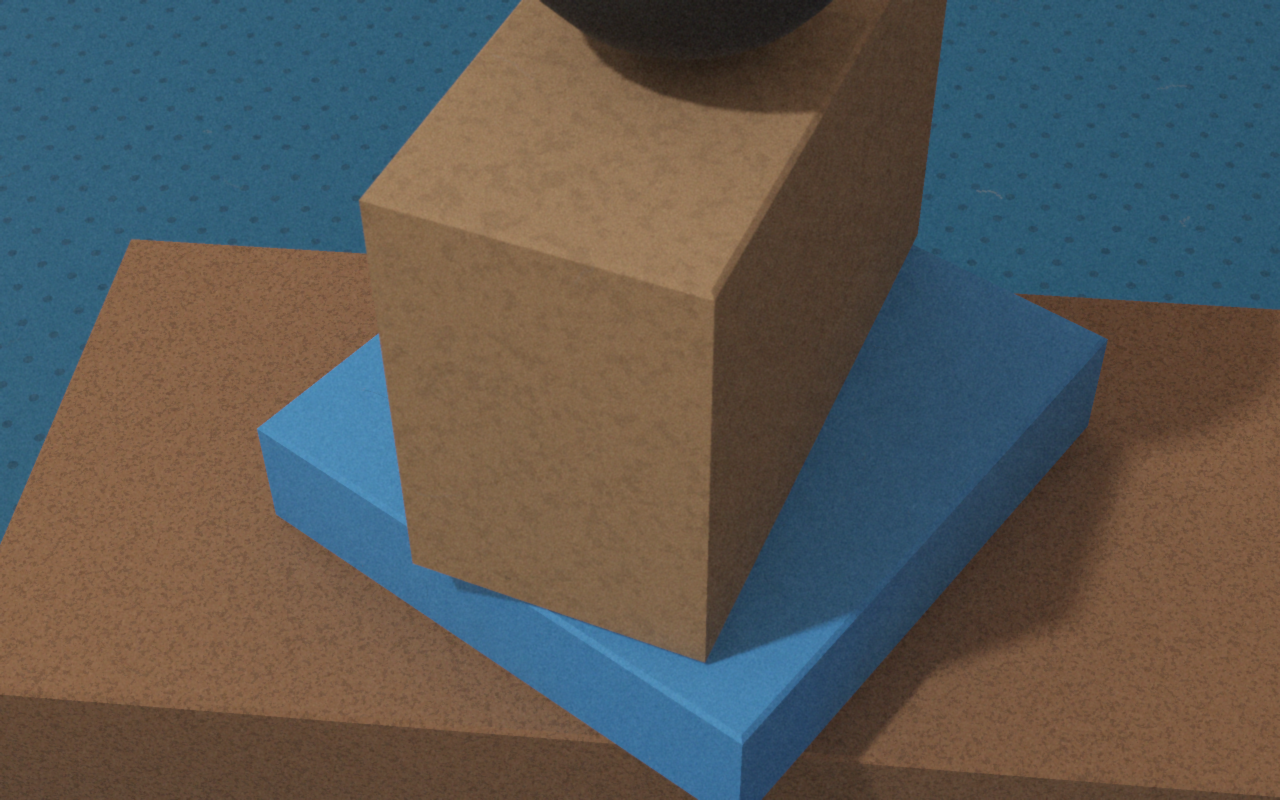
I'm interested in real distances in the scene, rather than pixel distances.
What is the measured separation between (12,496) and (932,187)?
0.24 metres

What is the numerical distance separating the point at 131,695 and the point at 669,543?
4.01 inches

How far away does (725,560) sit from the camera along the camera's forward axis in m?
0.28

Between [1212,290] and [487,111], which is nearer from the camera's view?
[487,111]

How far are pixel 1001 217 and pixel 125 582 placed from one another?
26.1 cm

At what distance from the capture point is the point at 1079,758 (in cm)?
30.7

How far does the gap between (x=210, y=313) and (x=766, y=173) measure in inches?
6.45

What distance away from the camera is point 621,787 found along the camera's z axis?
0.32m

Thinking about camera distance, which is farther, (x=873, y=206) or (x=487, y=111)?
(x=873, y=206)

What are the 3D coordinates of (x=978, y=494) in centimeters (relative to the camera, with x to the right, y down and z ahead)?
(5.6, 1.6, 32.0)

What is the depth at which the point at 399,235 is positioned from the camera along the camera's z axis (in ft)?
0.83

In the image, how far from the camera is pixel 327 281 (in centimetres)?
38.6

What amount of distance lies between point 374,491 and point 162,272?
0.10 meters

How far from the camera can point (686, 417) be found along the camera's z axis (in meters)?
0.25

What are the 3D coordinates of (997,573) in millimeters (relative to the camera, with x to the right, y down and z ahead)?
(62, 30, 333)

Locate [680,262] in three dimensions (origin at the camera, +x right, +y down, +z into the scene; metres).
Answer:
(0.005, -0.017, 0.240)

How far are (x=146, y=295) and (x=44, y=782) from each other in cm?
10.0

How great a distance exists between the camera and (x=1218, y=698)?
1.032 feet

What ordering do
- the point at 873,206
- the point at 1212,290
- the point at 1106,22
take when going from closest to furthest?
the point at 873,206 < the point at 1212,290 < the point at 1106,22

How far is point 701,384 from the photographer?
0.25 metres

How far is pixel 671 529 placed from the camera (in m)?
0.27

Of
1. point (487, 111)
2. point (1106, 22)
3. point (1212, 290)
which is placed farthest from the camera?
point (1106, 22)
